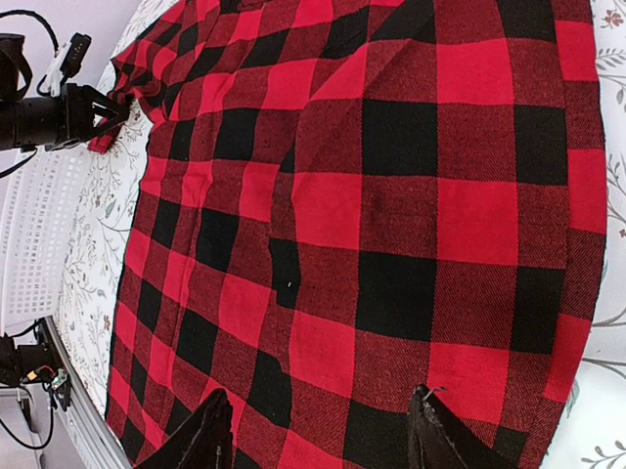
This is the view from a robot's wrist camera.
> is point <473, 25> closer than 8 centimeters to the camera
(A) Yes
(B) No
B
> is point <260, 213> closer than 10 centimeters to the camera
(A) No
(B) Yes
A
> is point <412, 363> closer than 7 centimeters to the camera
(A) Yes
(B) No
B
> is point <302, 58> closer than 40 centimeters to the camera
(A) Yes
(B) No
A
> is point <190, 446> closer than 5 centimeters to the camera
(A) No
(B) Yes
A
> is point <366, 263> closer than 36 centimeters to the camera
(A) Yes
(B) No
A
